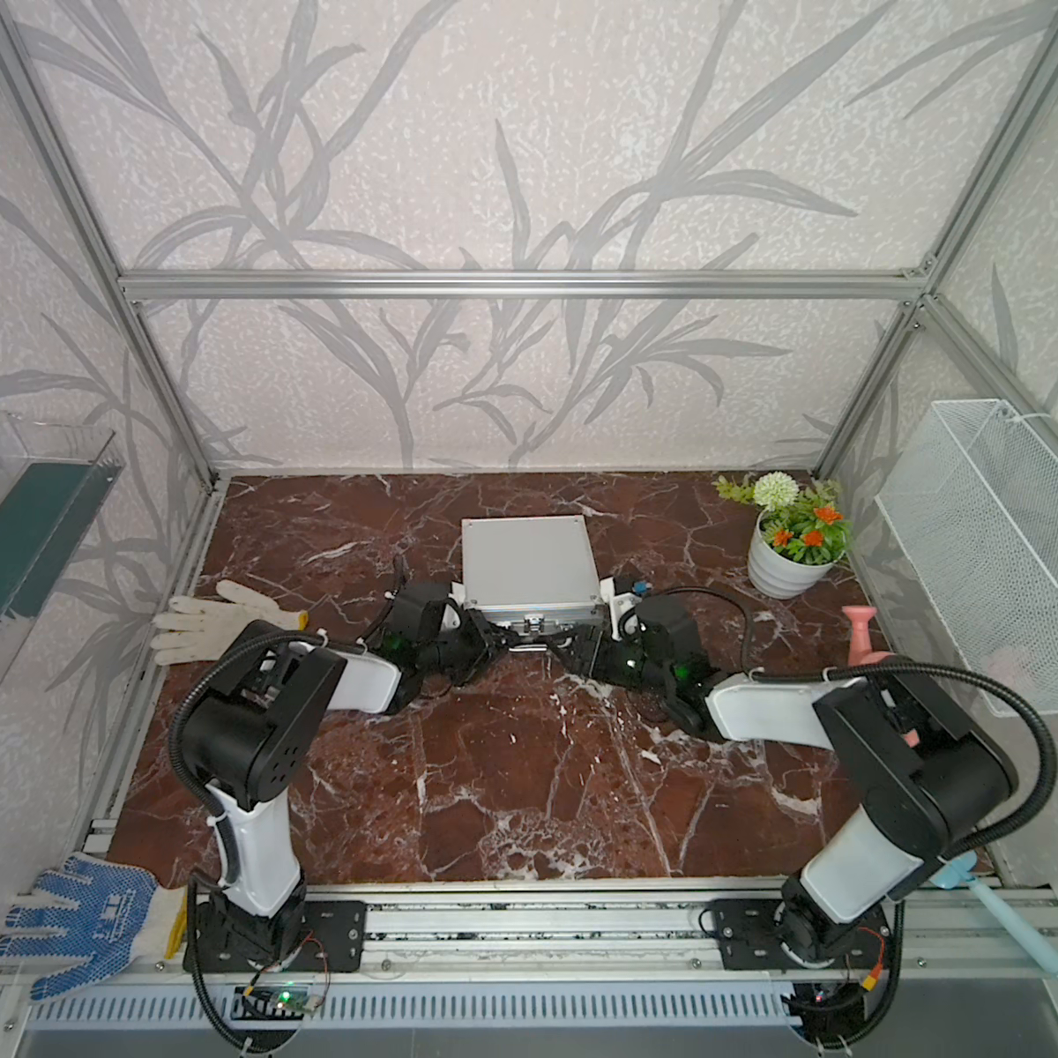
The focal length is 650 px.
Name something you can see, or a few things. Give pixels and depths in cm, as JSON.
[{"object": "blue dotted work glove", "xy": [99, 915], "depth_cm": 76.5}, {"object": "green circuit board", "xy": [295, 999], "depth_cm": 71.2}, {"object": "potted artificial flower plant", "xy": [799, 533], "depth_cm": 94.6}]
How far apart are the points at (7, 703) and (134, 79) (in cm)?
76.0
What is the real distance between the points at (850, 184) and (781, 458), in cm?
50.8
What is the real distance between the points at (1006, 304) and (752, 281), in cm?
31.6
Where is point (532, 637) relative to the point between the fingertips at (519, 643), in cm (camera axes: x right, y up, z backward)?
2.0, 0.4, -3.2
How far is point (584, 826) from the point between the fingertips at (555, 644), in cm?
23.7
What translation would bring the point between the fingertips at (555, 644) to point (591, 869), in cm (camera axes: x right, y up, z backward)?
3.2, -25.6, 12.2
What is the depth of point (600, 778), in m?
0.873
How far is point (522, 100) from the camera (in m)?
0.802
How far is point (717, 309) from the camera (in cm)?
102.2
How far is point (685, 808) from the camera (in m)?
0.847
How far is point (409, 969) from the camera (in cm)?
73.8
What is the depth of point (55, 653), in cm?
85.8
